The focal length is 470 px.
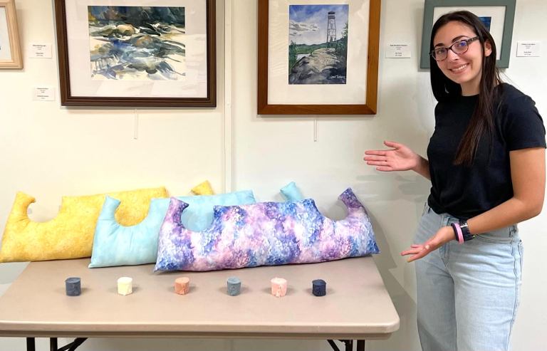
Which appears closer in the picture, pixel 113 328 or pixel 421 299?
pixel 113 328

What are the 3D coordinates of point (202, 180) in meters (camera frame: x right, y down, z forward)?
(-0.29, 0.02, 1.91)

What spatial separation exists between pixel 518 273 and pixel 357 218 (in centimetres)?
58

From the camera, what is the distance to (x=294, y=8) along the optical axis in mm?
1767

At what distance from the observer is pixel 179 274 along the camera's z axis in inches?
62.4

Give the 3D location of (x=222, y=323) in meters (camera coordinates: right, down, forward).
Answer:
(-0.14, 0.40, 1.27)

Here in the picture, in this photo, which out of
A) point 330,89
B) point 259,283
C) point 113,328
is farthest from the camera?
point 330,89

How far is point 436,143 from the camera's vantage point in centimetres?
147

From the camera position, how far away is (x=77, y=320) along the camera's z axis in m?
1.28

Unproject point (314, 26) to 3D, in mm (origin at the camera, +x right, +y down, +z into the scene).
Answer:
(155, -565, 1775)

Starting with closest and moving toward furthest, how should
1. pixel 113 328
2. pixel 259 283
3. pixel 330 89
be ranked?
pixel 113 328 → pixel 259 283 → pixel 330 89

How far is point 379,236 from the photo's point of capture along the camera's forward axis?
1.95 m

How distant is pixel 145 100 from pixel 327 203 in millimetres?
829

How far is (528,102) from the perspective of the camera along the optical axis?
1269mm

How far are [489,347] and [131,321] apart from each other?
1015 mm

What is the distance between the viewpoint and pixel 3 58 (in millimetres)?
1786

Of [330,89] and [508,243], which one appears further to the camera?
[330,89]

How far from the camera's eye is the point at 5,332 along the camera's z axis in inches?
50.9

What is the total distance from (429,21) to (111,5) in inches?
47.0

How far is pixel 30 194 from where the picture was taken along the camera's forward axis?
1.90 m

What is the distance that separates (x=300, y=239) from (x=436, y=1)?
1019 mm

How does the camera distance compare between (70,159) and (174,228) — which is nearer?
(174,228)

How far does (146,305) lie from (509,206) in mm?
1064
